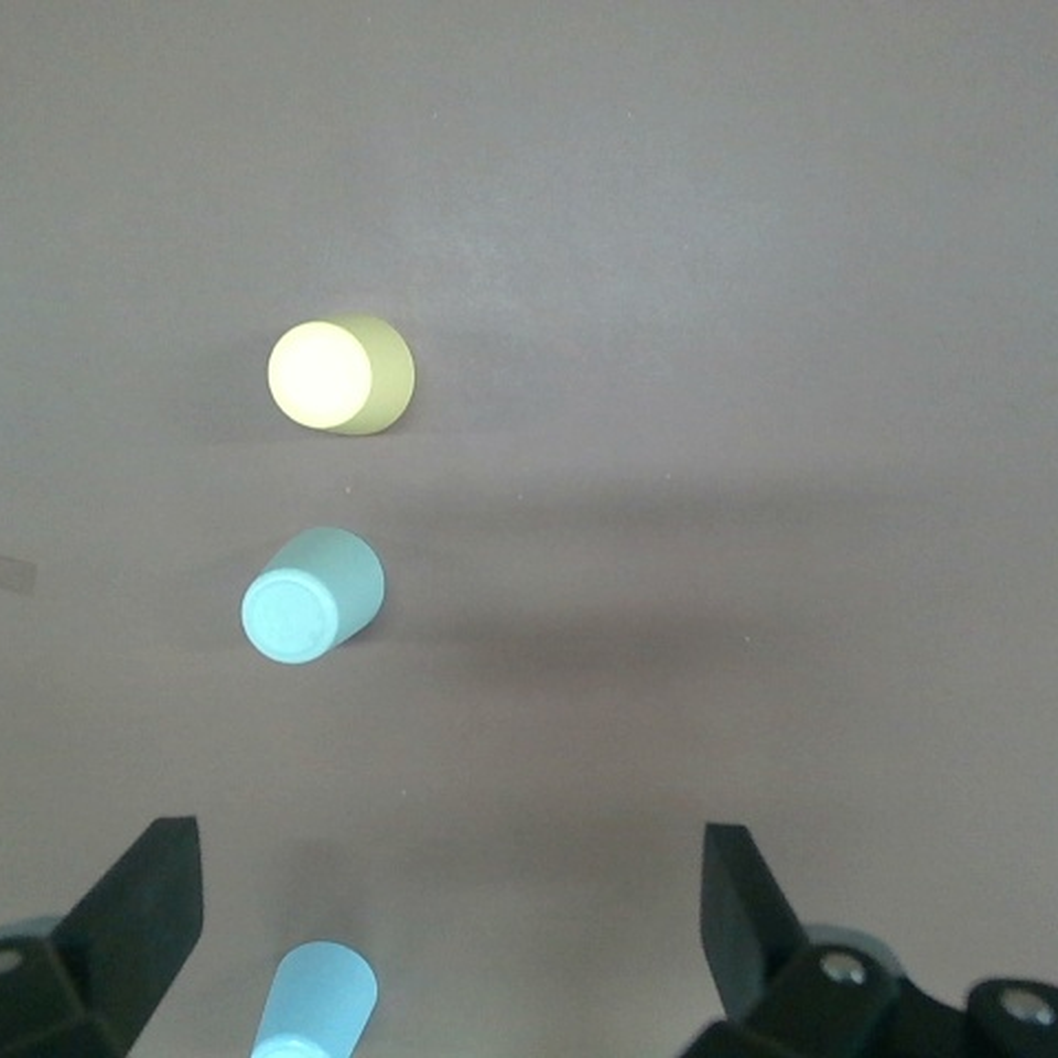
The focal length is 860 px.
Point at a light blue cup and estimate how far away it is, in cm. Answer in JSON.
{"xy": [318, 594], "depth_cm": 47.7}
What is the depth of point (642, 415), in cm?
53.3
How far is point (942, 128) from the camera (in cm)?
49.4
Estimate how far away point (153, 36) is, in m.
0.507
